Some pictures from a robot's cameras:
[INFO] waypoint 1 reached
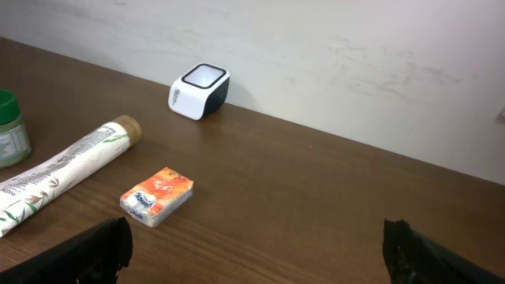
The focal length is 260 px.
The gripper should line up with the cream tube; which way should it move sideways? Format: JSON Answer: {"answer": "left"}
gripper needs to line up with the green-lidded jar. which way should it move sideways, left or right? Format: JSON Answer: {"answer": "left"}
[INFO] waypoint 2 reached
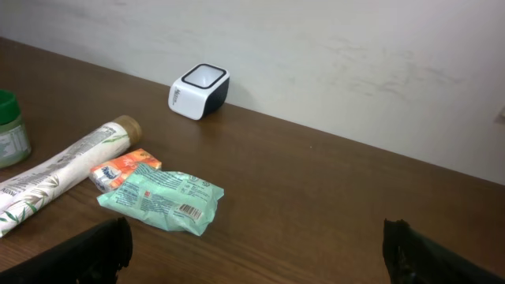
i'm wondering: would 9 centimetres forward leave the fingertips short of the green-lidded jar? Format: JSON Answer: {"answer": true}
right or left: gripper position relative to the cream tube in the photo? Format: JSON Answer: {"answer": "right"}
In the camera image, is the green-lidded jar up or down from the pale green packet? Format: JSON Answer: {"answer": "up"}
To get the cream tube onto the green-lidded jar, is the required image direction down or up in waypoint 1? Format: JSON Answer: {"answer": "up"}
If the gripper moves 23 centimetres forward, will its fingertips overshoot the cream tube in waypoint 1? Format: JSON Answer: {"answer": true}
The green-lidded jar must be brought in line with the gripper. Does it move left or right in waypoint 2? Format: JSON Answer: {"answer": "right"}
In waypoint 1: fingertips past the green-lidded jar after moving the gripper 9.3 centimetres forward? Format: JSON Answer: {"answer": false}
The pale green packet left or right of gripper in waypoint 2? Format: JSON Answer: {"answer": "left"}
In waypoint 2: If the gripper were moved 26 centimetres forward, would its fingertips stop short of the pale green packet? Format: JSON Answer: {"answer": false}
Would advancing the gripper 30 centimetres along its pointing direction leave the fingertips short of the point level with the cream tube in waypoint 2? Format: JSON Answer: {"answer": false}
